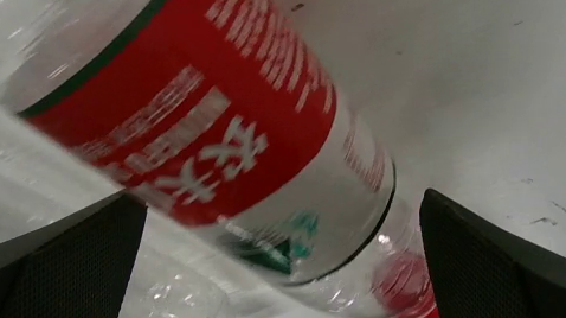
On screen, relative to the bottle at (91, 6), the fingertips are lower.
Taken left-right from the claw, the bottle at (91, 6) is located 0.034 m to the left.
